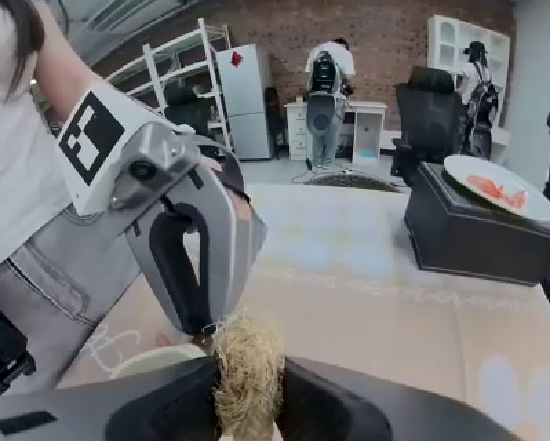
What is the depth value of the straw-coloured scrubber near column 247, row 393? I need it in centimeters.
7.0 cm

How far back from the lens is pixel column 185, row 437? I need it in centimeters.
4.7 cm

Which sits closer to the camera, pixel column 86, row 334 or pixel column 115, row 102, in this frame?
pixel column 115, row 102

